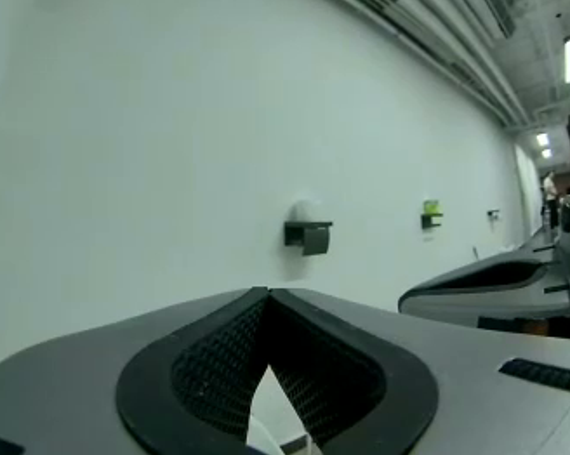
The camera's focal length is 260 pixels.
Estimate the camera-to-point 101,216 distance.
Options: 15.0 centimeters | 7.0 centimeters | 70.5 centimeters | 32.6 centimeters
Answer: 70.5 centimeters
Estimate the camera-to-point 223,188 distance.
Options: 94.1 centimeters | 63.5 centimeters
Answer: 94.1 centimeters
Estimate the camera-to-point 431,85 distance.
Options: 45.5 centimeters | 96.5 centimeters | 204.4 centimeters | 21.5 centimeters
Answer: 204.4 centimeters
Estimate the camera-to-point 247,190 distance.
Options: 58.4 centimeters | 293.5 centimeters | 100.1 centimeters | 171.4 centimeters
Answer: 100.1 centimeters
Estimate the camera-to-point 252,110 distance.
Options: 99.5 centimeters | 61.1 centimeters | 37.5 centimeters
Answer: 99.5 centimeters
